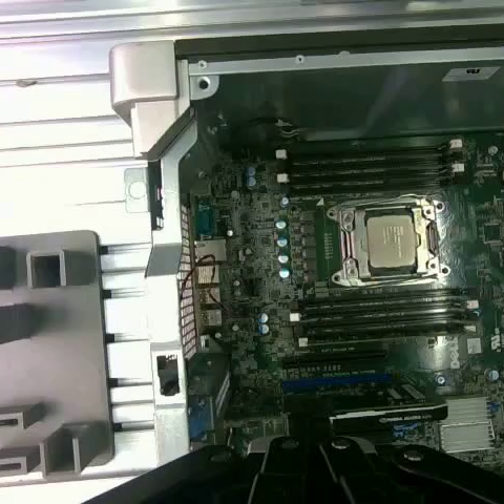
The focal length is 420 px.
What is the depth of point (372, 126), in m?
0.341
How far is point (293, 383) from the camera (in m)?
0.350
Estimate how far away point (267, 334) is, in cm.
35.4
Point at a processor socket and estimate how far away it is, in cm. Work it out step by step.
Pixel: (389, 235)
Edges: (340, 244), (437, 238)
Size in pixels = sqrt((437 - 340)^2 + (244 - 238)^2) = 97 px
Real size: about 8.3 cm
Depth = focal length * real size / size in pixels = 420 * 8.3 / 97 = 35.9 cm
